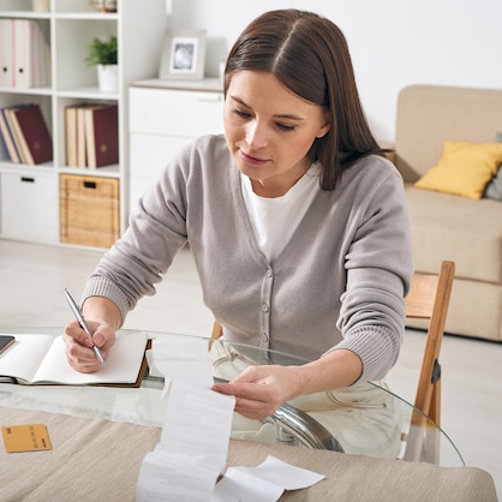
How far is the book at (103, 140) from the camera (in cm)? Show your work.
Edge pixels: (100, 105), (102, 167)
Physical size: about 29.4 cm
Apparent size = sqrt((102 - 100)^2 + (167 - 105)^2) = 62 px
Focal length: about 1000 px
Depth = focal length * physical size / apparent size = 1000 * 29.4 / 62 = 474.2 cm
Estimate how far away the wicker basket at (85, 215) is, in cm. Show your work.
Edge pixels: (91, 175), (91, 247)
Physical size: about 33.7 cm
Apparent size = 247 - 175 = 72 px
Depth = focal length * physical size / apparent size = 1000 * 33.7 / 72 = 468.1 cm
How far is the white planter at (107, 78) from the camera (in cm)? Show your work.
Edge pixels: (107, 64), (107, 92)
Physical size: about 13.2 cm
Apparent size = 92 - 64 = 28 px
Depth = focal length * physical size / apparent size = 1000 * 13.2 / 28 = 471.4 cm
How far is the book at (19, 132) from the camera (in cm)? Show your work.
Edge pixels: (12, 106), (26, 164)
Physical size: about 28.8 cm
Apparent size = sqrt((26 - 12)^2 + (164 - 106)^2) = 60 px
Depth = focal length * physical size / apparent size = 1000 * 28.8 / 60 = 480.0 cm
